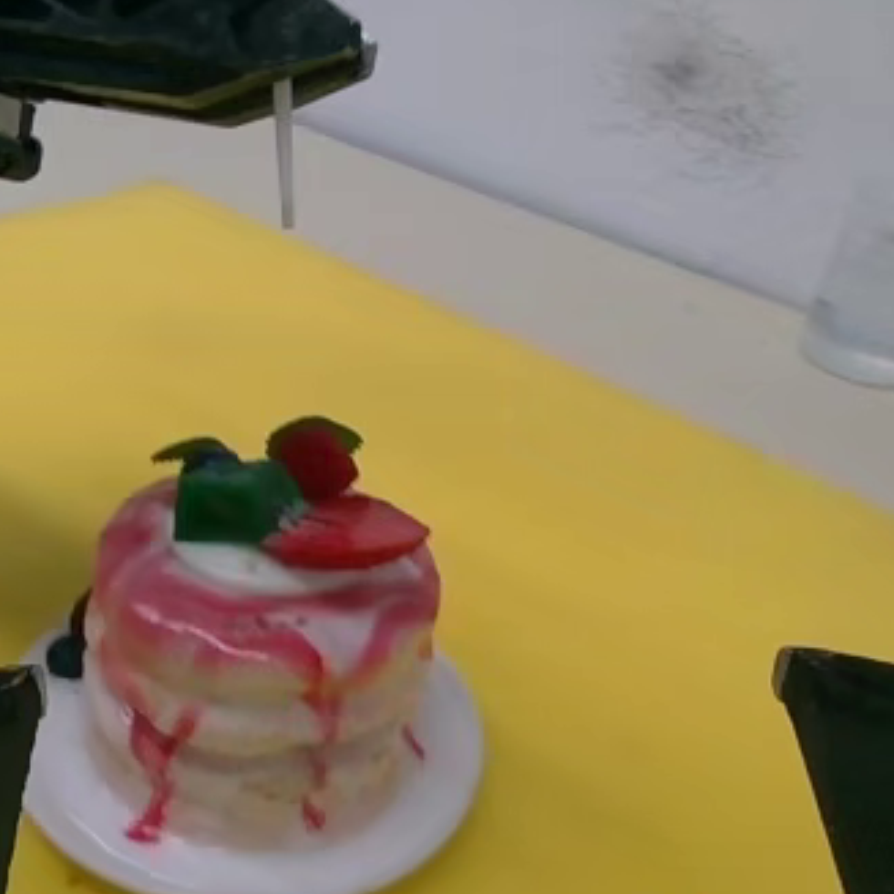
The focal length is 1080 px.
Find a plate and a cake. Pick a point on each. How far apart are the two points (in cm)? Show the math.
Plate: pixel (72, 805), depth ~ 24.5 cm
Cake: pixel (250, 646), depth ~ 21.4 cm
Difference across the image ~ 5.7 cm
Depth difference = 24.5 - 21.4 = 3.1 cm
Total distance = sqrt(difference across the image**2 + depth difference**2) = sqrt(5.7**2 + 3.1**2) = 6.5 cm
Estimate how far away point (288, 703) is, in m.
0.219
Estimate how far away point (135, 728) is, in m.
0.234
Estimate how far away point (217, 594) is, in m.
0.218
